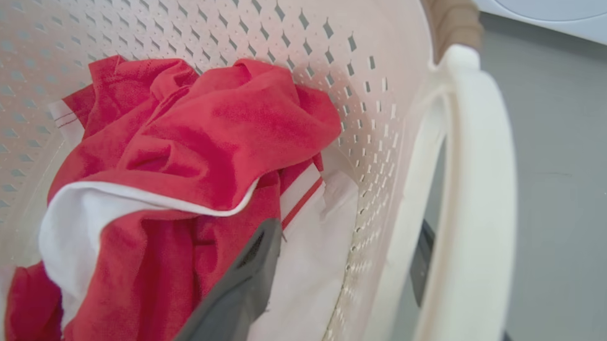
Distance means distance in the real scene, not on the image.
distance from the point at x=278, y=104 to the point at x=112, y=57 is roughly 15.1 cm
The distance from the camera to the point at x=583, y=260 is 18.2 cm.
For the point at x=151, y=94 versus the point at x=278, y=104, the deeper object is the point at x=151, y=94.
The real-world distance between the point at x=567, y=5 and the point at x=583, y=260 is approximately 19.3 cm.
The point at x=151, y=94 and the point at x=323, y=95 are 11.9 cm apart.
